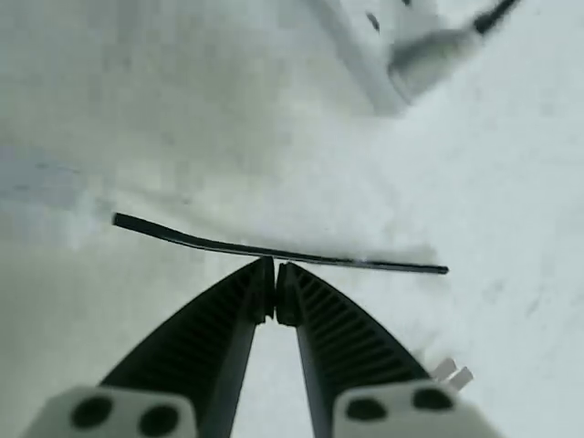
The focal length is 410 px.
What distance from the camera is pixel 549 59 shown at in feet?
0.493

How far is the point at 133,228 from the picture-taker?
154 mm

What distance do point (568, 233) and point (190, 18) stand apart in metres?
0.165

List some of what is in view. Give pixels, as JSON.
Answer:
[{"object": "loose black wire", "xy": [275, 253]}, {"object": "white plug", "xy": [429, 50]}]

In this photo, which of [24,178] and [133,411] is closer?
[133,411]

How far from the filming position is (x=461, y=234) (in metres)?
0.164

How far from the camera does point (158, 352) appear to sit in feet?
0.299

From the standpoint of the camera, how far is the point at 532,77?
0.497 ft

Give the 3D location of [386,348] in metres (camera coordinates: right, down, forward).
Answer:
(0.019, 0.029, 0.094)

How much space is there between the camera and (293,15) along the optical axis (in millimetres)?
140

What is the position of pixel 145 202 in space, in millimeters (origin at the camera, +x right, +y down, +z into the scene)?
(-58, -6, 152)

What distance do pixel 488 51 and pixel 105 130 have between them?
139 millimetres

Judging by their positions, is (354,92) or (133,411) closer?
(133,411)

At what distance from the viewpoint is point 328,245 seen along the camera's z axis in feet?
0.529

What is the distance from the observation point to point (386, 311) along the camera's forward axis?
0.170 m

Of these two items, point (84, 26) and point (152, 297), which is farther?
point (152, 297)

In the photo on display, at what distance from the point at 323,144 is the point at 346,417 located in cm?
10.1

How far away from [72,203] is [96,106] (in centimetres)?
3.6
